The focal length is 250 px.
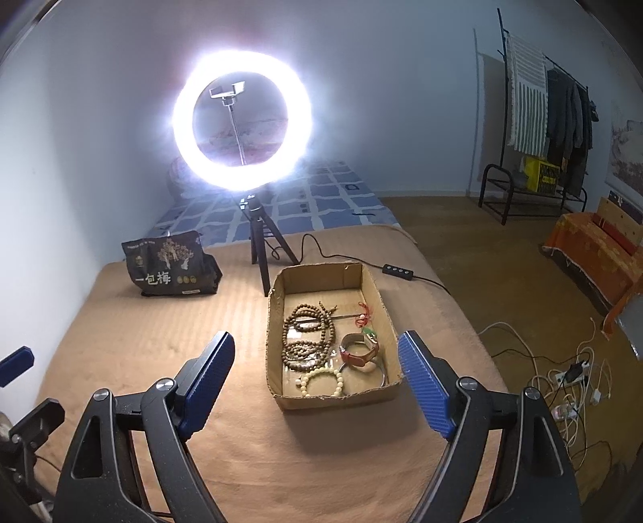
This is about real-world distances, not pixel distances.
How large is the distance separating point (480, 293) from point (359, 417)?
0.90 metres

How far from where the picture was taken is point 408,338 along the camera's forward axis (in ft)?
0.34

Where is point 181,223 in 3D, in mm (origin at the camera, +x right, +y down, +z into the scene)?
(-559, -180, 909)

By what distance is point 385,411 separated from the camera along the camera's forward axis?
0.29 meters

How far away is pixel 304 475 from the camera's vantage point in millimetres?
225

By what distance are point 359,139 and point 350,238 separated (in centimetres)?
122.8

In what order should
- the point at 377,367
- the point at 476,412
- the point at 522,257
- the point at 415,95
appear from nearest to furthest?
the point at 476,412
the point at 377,367
the point at 522,257
the point at 415,95

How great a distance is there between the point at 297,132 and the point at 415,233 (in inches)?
46.04

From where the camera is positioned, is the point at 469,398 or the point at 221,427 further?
the point at 221,427

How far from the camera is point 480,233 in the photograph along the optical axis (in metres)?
1.31

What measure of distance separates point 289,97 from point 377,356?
1.436 feet

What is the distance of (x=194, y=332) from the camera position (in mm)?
430

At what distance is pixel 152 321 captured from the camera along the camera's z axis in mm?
453

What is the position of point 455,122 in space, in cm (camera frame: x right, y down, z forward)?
(108.7, -113.3, 146.3)

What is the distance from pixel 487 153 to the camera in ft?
5.22

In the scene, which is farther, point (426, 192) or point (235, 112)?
point (426, 192)

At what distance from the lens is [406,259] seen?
0.58 m
